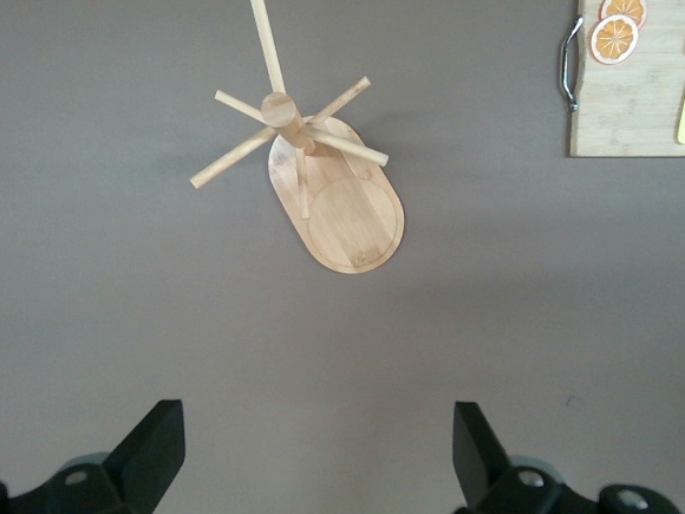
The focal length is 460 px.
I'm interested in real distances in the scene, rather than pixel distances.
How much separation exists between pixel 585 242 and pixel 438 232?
0.681 ft

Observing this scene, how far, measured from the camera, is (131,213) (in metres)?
0.615

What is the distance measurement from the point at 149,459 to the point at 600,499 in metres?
0.114

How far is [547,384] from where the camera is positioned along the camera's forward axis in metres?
0.662

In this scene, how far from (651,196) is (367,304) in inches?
16.54

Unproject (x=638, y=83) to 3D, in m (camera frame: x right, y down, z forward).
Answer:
(0.384, -0.225, 0.584)

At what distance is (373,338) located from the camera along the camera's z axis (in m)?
0.648

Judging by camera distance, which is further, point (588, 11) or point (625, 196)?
point (625, 196)

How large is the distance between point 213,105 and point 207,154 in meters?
0.063

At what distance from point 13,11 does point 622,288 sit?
88.8 centimetres

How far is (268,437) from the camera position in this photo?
26.32 inches

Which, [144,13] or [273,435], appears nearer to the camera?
[144,13]

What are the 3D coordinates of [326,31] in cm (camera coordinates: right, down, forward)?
(-2.0, -29.0, 58.5)

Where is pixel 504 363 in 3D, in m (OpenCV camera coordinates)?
(0.234, 0.153, 0.656)

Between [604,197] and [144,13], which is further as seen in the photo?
[604,197]

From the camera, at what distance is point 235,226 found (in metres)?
0.620

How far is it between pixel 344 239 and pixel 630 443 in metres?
0.531

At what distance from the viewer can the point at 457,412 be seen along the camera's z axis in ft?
0.468

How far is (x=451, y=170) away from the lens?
0.614 meters

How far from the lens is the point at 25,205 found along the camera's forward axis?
61.0cm

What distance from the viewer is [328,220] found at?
613 millimetres
